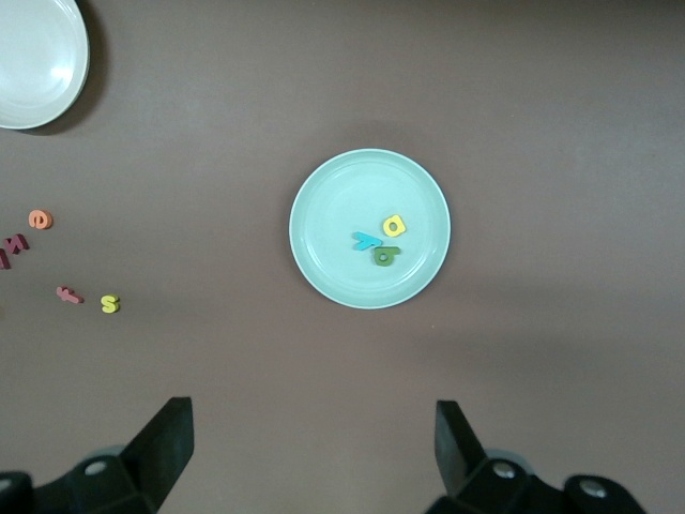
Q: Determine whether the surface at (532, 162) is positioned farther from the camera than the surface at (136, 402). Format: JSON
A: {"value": false}
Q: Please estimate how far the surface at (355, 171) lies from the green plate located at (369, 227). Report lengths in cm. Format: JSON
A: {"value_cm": 7.2}
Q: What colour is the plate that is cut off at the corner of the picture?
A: White
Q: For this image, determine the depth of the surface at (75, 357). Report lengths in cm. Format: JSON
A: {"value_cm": 59.0}
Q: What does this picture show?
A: A robot gripper's two dark fingers reach in over a plain greyish-brown surface holding two plates and several small colourful letter shapes, some of them on one of the plates.
